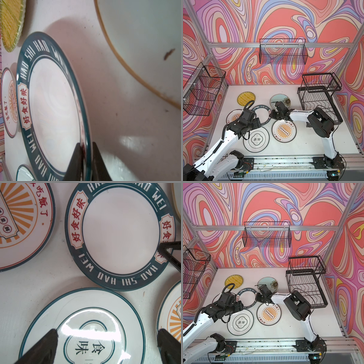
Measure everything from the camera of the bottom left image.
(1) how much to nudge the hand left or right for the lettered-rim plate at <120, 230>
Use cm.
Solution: right 2.5 cm
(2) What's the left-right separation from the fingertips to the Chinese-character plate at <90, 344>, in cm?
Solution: left 3.0 cm
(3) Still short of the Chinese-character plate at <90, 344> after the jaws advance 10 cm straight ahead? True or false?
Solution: false
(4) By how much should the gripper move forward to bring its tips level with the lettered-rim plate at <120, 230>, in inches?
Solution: approximately 6.6 in
